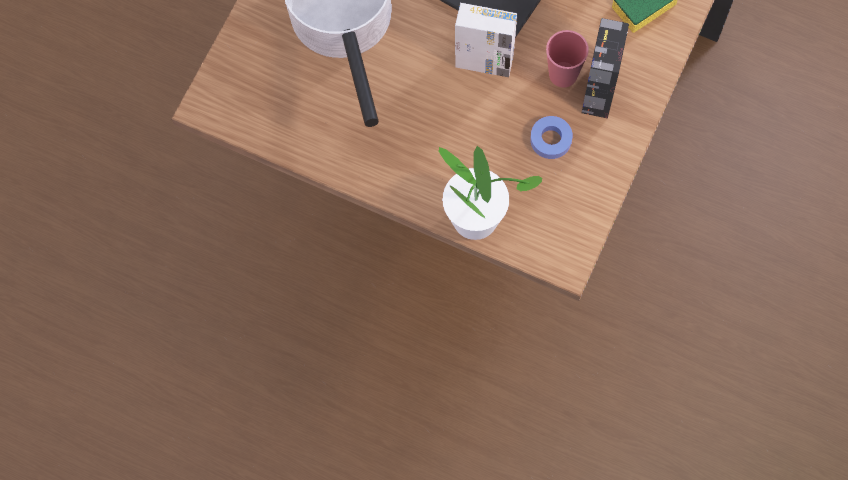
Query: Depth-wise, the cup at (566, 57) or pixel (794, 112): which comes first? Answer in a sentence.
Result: It's the cup at (566, 57).
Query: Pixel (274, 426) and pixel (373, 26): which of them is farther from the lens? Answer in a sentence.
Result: That's pixel (274, 426).
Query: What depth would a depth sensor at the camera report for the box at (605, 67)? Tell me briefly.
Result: Roughly 224cm.
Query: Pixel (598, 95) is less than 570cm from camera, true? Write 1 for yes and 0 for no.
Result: 1
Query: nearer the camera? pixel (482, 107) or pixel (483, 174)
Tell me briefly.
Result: Going with pixel (483, 174).
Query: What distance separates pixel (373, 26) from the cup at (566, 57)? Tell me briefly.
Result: Best guess: 31cm.
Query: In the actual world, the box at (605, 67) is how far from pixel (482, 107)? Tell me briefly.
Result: Roughly 25cm in a straight line.
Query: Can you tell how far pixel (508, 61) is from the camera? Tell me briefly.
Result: Approximately 237cm.
